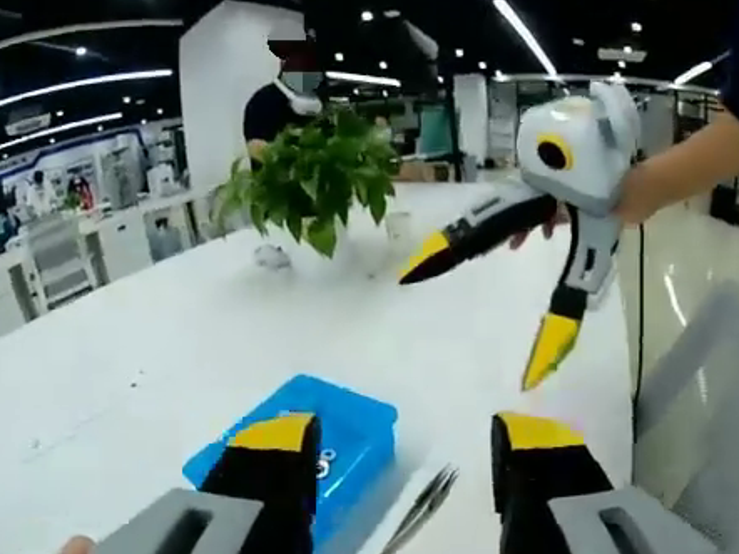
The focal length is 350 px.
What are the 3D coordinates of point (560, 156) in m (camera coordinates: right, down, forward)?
(0.120, -0.076, 0.191)

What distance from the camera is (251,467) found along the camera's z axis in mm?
76

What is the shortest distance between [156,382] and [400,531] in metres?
0.395

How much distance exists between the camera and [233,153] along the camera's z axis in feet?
10.759

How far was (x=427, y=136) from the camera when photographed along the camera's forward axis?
1.750 meters

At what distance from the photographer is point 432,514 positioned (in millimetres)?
243

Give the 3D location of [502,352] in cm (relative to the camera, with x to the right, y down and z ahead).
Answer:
(17.6, 10.3, 44.3)

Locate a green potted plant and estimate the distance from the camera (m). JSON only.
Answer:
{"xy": [305, 186], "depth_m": 0.584}

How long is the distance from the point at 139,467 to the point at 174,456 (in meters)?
0.049

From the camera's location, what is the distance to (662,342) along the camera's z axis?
1482 mm

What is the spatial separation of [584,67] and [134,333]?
6.623 metres

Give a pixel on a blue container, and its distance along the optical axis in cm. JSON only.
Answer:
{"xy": [356, 432], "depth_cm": 33.9}

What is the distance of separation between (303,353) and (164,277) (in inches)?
23.79

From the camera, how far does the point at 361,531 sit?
236mm

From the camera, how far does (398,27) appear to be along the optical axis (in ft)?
4.975

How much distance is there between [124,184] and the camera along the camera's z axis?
9.132 ft

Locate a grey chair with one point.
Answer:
(714, 409)

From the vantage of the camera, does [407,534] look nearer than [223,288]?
Yes

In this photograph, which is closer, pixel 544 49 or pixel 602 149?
pixel 602 149

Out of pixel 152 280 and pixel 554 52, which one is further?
pixel 554 52
